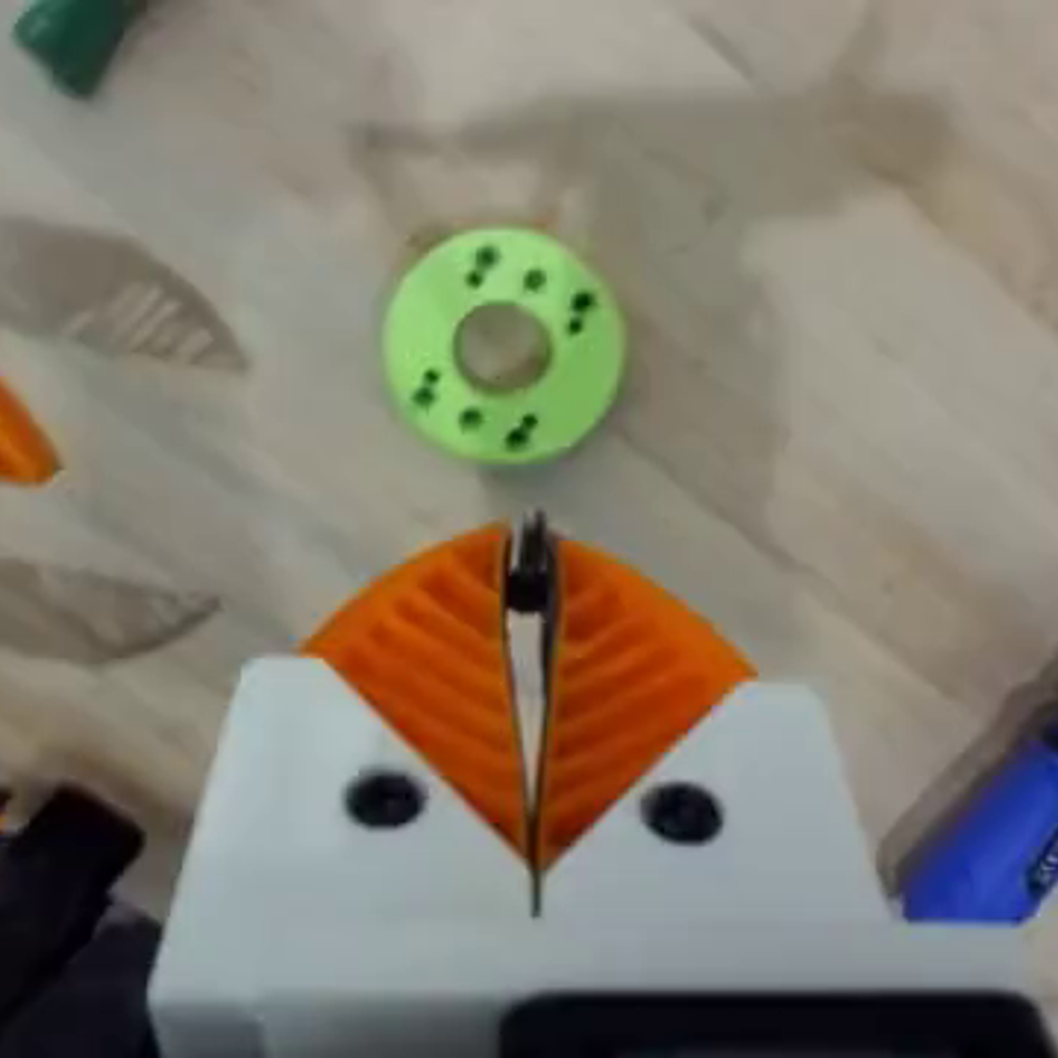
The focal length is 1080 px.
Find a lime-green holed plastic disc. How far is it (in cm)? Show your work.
Location: (495, 265)
Opposite edges: (386, 346), (624, 346)
Size in pixels = 624 − 386 = 238 px
Actual size ≈ 8.8 cm
Depth = focal length × actual size / size in pixels = 1080 × 8.8 / 238 = 39.9 cm
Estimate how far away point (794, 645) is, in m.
0.456
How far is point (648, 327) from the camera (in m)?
0.410
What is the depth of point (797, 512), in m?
0.436
